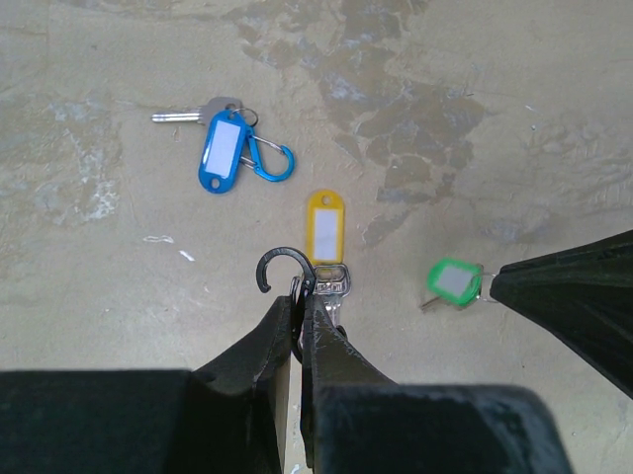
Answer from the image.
To decrease the gap between the green-tagged key @ (442, 281) and the blue-tagged key @ (225, 140) by moving only the green-tagged key @ (442, 281), do I sweep it right or left in the image? Answer: left
If I tell a helper to swap the blue-tagged key @ (225, 140) with the green-tagged key @ (442, 281), in which direction would they carry the blue-tagged key @ (225, 140) across the image, left or right? Answer: right
